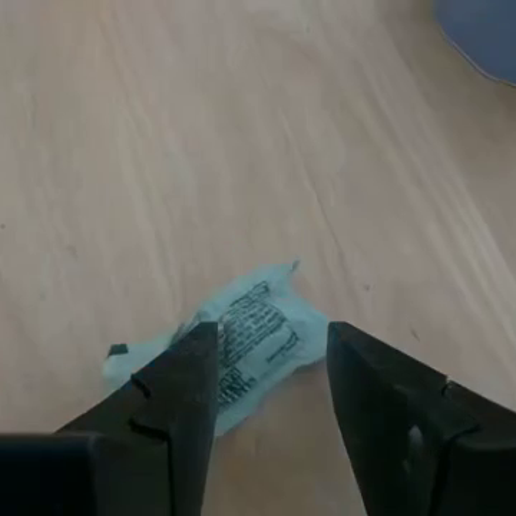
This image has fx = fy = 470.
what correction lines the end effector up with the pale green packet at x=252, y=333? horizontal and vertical 0.4 cm to the left; 0.1 cm up
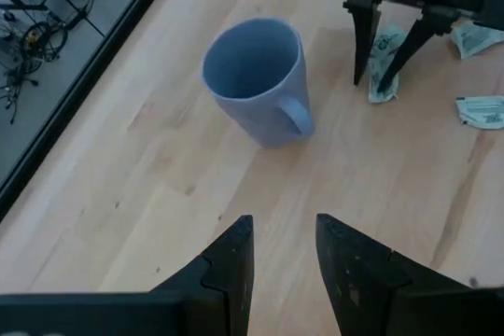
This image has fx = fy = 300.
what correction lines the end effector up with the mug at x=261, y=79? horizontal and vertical 0.3 cm to the left; 3.8 cm up
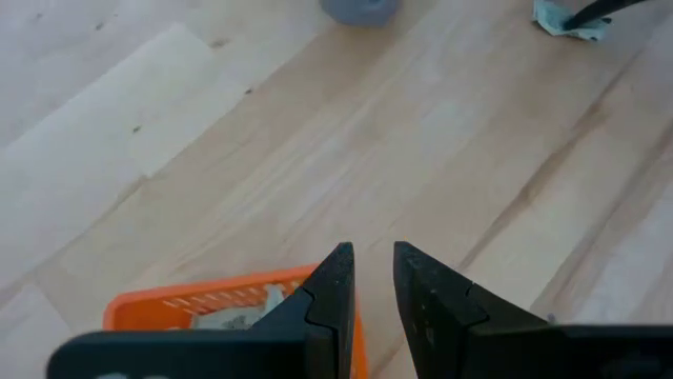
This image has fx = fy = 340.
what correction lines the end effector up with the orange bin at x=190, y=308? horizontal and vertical 9.1 cm to the left; 6.6 cm down
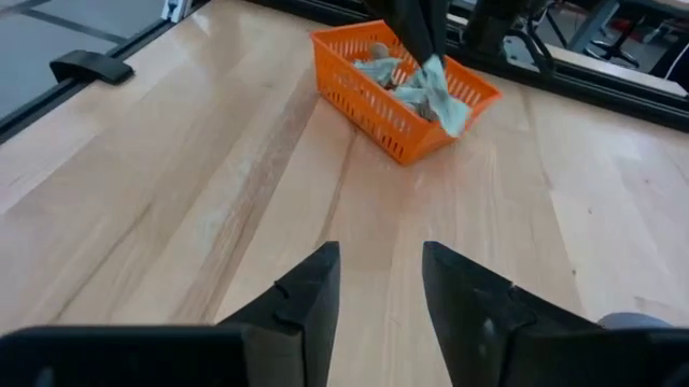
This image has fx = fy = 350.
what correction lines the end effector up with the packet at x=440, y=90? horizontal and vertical 4.9 cm to the right; 4.1 cm up
